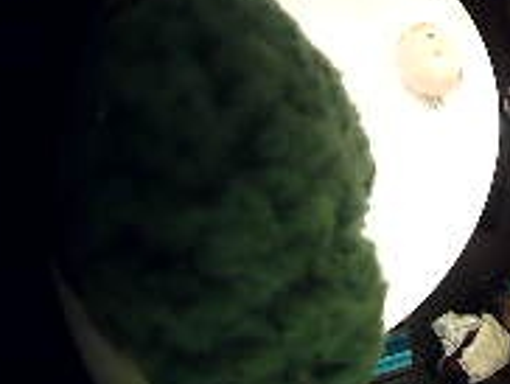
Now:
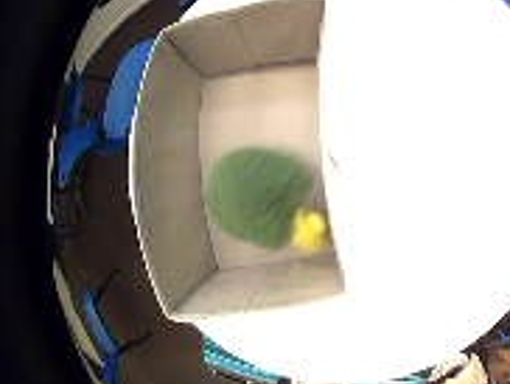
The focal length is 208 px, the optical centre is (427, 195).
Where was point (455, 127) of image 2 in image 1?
[319, 37]
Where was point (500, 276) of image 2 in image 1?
[437, 188]
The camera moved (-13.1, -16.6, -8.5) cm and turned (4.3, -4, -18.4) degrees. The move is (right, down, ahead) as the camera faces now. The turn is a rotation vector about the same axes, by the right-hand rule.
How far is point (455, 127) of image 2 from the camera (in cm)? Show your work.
Match in image 1: (319, 37)
Lens distortion: too large to triangulate
Estimated depth ~ 40.2 cm
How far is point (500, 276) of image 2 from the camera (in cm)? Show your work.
Match in image 1: (437, 188)
Lens distortion: too large to triangulate
Estimated depth ~ 46.5 cm
